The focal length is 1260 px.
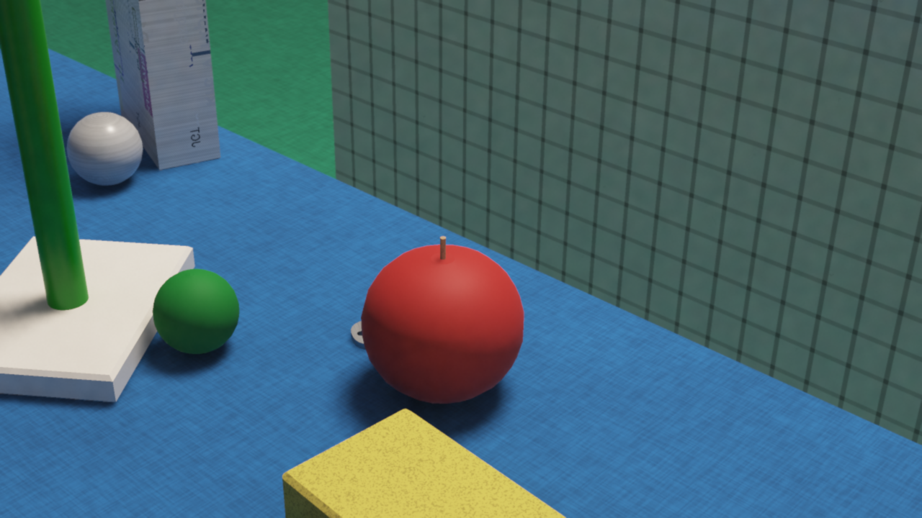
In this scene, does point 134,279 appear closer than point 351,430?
No

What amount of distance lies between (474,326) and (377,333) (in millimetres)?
43

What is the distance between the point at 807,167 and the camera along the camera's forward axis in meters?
0.892

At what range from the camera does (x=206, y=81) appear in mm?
750

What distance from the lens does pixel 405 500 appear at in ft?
1.494

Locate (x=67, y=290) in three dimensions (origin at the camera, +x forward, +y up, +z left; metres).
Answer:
(0.594, -0.015, 0.185)

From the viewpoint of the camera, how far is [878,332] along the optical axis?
0.903m

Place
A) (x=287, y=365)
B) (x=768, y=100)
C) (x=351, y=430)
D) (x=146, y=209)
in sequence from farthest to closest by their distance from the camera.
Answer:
(x=768, y=100) > (x=146, y=209) > (x=287, y=365) > (x=351, y=430)

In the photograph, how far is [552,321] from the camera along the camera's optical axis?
0.622 meters

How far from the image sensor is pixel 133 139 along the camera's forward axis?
73.0 centimetres

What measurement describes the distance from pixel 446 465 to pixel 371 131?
0.768 m

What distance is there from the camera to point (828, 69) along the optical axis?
85.3 centimetres

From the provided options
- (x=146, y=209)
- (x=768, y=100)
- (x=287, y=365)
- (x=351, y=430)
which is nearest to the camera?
(x=351, y=430)

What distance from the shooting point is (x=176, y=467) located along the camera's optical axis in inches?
20.58

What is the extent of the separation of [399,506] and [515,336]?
0.114 meters

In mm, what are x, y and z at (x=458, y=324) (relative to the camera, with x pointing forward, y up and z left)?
(524, -27, 1)

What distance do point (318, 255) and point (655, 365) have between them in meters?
0.196

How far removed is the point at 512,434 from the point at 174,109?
0.326 metres

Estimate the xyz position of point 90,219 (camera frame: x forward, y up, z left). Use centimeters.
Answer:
(70.8, 2.2, 20.8)

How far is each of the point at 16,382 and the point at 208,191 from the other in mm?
209

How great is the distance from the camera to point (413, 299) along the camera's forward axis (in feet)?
1.730

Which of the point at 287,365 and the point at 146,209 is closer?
the point at 287,365

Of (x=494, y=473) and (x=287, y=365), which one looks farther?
(x=287, y=365)
